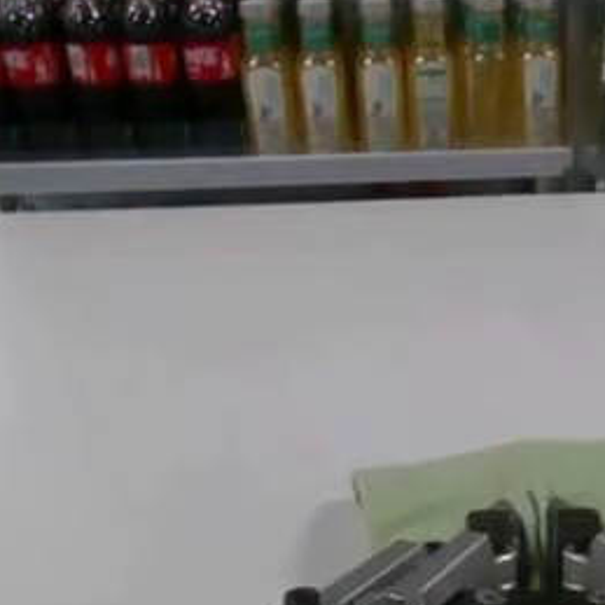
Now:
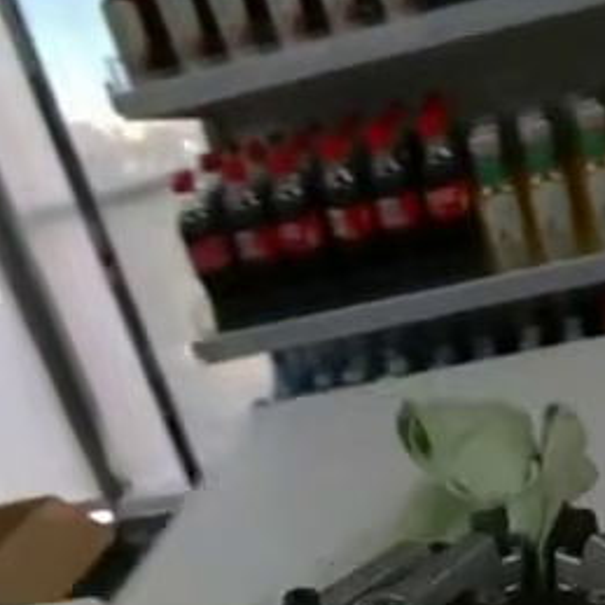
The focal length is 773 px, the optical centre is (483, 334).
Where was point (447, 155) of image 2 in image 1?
[214, 13]
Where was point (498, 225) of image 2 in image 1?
[261, 101]
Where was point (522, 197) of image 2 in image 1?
[291, 76]
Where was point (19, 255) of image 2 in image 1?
out of view
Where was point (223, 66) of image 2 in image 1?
out of view
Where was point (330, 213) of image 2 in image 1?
[68, 49]
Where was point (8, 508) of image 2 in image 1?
out of view
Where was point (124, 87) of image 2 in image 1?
out of view
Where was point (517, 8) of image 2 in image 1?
out of view
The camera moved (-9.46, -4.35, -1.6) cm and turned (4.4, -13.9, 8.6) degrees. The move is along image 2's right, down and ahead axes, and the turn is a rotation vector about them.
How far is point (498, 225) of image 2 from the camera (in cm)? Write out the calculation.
Same point in image 1: (261, 101)
Lens distortion: small
Corrected for the turn = (261, 101) rotated by (-4.4, 13.9, -8.6) degrees = (430, 193)
Disparity in x = 430 - 498 = -68 px
Pixels from centre = 430 - 483 = -53 px
Depth = (focal length * move right - pixels from centre * move ahead) / disparity = (773 * (-9.46) - (-53) * (-1.6)) / (-68) = (-7312.58 - 84.8) / (-68) = -7397.38 / (-68) = 108.8 cm
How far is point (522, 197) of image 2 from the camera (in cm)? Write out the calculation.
Same point in image 1: (291, 76)
Lens distortion: small
Corrected for the turn = (291, 76) rotated by (-4.4, 13.9, -8.6) degrees = (454, 164)
Disparity in x = 454 - 522 = -68 px
Pixels from centre = 454 - 483 = -29 px
Depth = (focal length * move right - pixels from centre * move ahead) / disparity = (773 * (-9.46) - (-29) * (-1.6)) / (-68) = (-7312.58 - 46.4) / (-68) = -7358.98 / (-68) = 108.2 cm
